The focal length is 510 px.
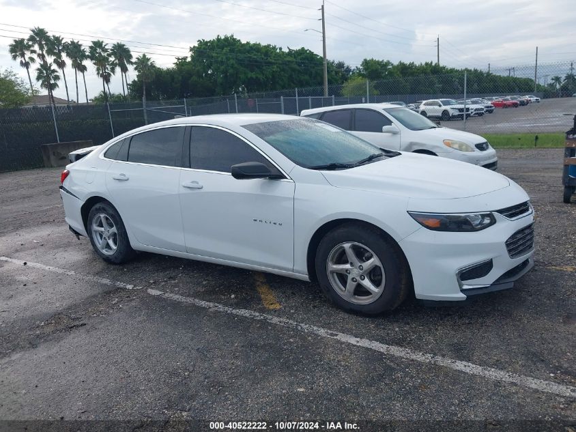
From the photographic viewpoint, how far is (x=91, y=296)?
4.81 metres

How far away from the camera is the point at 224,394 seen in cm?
305

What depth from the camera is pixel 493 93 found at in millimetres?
25475

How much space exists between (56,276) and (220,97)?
21.3 metres

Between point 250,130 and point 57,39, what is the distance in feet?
218

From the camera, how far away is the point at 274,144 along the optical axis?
444 cm

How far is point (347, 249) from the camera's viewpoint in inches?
152

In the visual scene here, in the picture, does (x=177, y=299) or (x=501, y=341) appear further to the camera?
(x=177, y=299)

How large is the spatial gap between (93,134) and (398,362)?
20.0 meters

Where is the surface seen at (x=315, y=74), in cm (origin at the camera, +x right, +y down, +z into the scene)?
(391, -1996, 7144)

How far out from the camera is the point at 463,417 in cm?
270

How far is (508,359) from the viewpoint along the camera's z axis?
127 inches

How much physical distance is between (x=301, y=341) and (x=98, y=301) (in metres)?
2.12

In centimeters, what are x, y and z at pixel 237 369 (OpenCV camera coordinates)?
(-33, 101, 332)

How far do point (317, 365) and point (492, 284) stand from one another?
1.40 m

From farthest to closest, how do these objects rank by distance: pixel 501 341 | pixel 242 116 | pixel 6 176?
pixel 6 176, pixel 242 116, pixel 501 341

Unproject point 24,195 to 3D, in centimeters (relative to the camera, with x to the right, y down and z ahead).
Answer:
(-605, -47, 1163)

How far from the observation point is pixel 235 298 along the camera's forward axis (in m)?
4.53

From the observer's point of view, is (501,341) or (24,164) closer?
(501,341)

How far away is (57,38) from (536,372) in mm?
69078

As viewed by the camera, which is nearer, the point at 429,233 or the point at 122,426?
the point at 122,426

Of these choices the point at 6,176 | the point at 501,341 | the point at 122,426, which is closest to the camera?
the point at 122,426

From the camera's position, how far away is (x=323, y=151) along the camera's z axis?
14.9ft
